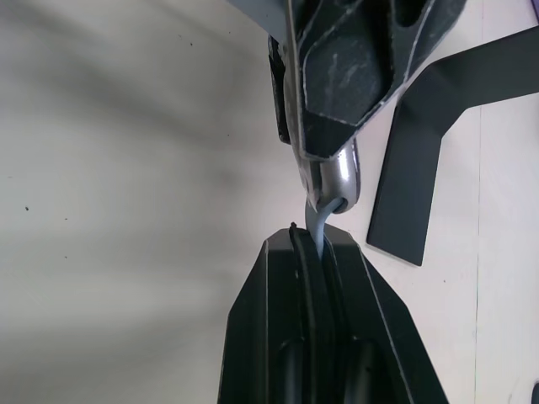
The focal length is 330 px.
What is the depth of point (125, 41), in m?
0.112
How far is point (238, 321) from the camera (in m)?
0.063
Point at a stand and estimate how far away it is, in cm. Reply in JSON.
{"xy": [437, 125], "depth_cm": 22.8}
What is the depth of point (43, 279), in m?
0.097
